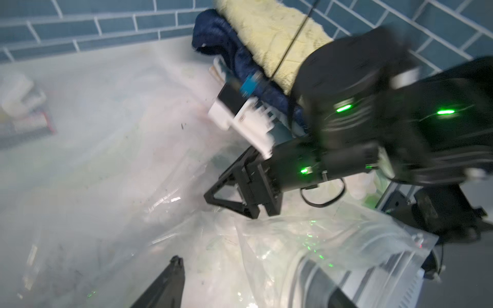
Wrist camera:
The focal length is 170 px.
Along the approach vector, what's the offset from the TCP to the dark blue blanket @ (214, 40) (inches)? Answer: Still 14.5in.
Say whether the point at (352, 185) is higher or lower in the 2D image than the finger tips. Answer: In the 2D image, the point at (352, 185) appears higher than the finger tips.
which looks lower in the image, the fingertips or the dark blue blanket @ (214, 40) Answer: The fingertips are lower in the image.
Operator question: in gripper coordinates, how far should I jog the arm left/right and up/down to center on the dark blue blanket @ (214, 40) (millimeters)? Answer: The in-plane displacement from the gripper axis to the dark blue blanket @ (214, 40) amounts to 56mm to the left and 141mm up.
